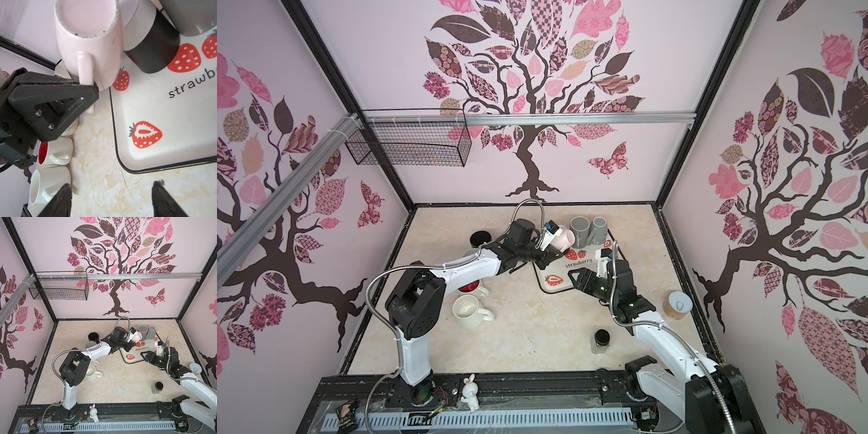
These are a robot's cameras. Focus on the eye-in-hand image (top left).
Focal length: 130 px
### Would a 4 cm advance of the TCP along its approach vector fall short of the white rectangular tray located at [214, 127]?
yep

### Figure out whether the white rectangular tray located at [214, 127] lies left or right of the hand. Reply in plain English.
Right, no doubt.

